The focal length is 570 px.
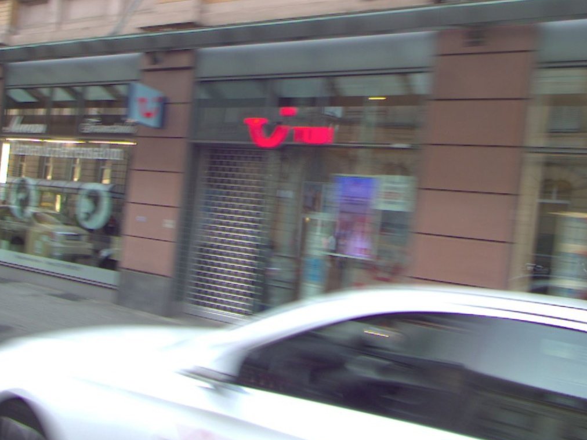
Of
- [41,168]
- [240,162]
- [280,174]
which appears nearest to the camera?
[240,162]

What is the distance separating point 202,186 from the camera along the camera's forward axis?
8415 mm

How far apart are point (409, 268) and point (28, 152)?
709cm

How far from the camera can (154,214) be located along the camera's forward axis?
8.34 metres

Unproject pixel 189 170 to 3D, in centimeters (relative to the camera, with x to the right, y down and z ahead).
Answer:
(-150, -69, 820)

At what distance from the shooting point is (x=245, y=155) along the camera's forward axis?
8.24 m

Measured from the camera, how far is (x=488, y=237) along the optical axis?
6214 millimetres

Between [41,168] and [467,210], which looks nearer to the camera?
[467,210]

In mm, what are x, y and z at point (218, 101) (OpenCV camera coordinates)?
(-1050, -1600, 8029)

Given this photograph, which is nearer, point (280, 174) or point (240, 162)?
point (240, 162)

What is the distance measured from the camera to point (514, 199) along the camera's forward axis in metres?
6.12

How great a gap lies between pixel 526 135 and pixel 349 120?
3.52 m

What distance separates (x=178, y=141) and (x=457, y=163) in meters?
3.94

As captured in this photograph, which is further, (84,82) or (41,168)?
(41,168)

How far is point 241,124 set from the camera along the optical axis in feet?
25.7

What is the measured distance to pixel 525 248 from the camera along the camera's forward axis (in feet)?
21.2

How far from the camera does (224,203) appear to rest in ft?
27.6

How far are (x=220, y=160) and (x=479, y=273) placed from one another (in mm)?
4150

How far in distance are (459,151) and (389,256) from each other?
5.32ft

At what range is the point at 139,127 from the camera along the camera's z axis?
28.1ft

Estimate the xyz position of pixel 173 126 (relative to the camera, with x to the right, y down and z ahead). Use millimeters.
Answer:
(-1766, -1316, 8316)

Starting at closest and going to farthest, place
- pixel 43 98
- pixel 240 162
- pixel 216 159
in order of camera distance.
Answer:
pixel 240 162
pixel 216 159
pixel 43 98

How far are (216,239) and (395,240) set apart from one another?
259cm
